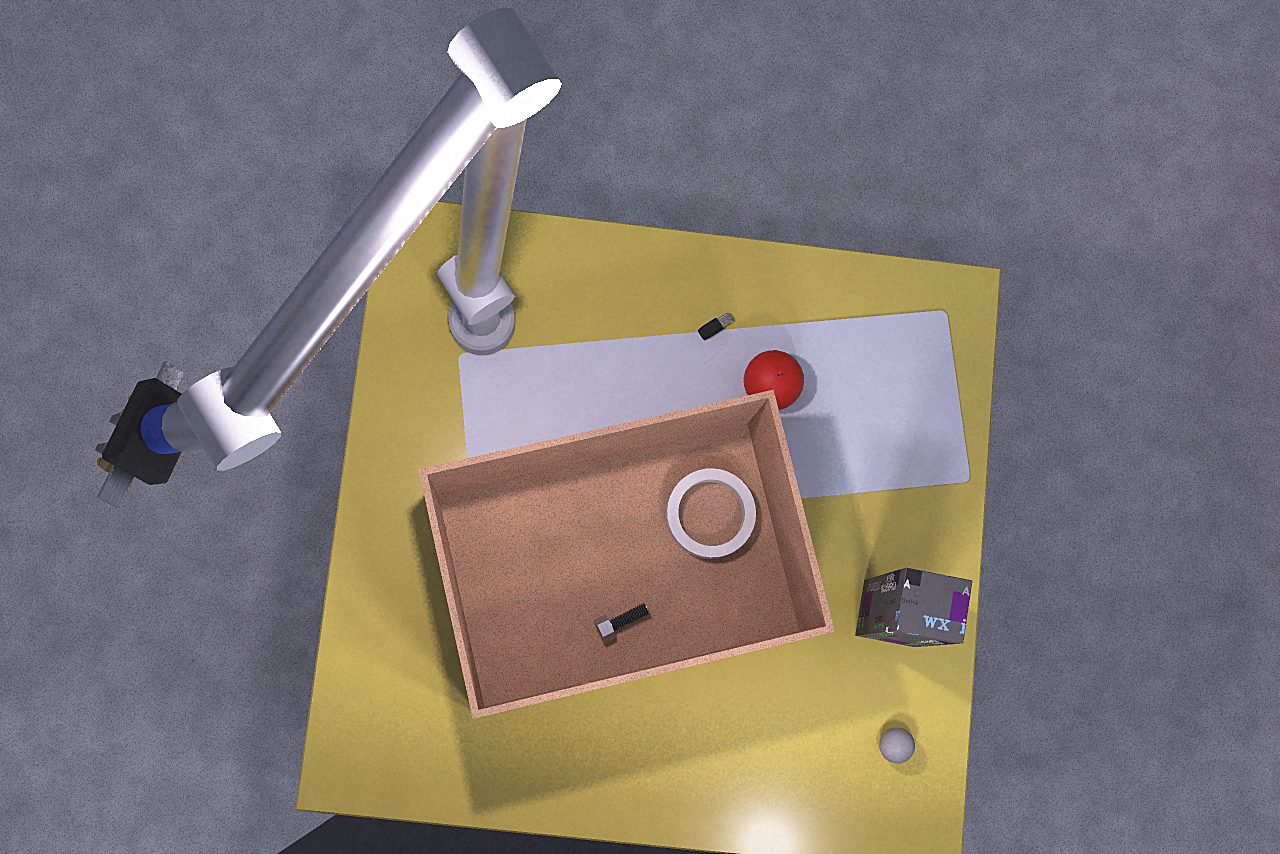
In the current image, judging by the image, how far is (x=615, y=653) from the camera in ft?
5.608

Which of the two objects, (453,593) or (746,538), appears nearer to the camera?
(453,593)

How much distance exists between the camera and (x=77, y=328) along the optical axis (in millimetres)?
2668

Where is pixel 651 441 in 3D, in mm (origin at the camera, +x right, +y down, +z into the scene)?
(13, 16, 1717)

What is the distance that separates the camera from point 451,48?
1.077 meters

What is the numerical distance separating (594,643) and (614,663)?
32mm

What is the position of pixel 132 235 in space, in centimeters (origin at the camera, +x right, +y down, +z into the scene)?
(-90.5, -34.1, 270.2)

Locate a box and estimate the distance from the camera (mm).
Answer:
[914,608], 1538 mm

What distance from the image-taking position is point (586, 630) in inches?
67.38

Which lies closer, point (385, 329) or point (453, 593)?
point (453, 593)

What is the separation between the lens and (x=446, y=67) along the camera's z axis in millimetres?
2790

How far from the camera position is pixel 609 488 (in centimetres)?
173.9

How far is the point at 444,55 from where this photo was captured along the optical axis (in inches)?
109.97

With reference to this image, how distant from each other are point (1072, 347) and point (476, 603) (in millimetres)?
1490

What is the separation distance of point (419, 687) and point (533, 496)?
24.9 centimetres

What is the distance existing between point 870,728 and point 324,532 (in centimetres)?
123.5

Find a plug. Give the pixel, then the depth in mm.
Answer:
(714,326), 1767 mm

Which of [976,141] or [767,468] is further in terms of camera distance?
[976,141]

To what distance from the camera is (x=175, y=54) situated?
2761mm
